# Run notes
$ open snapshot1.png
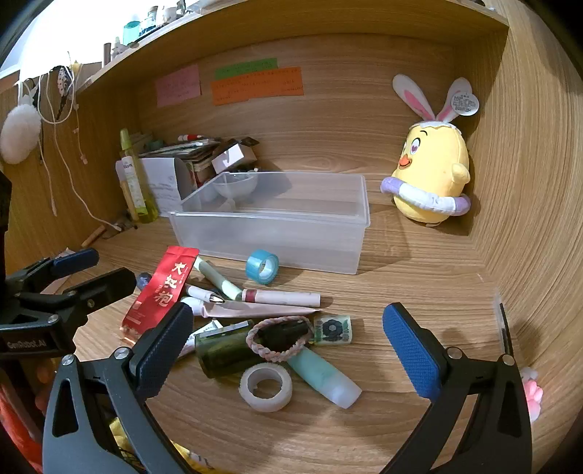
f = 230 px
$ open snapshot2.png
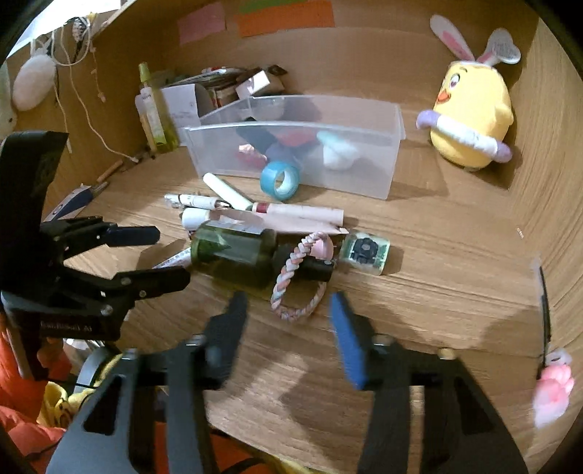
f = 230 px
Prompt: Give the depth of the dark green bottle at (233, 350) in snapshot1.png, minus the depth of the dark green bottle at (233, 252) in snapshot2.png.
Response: 2.1cm

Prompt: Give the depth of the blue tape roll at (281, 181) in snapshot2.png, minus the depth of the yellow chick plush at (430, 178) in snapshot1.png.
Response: -4.3cm

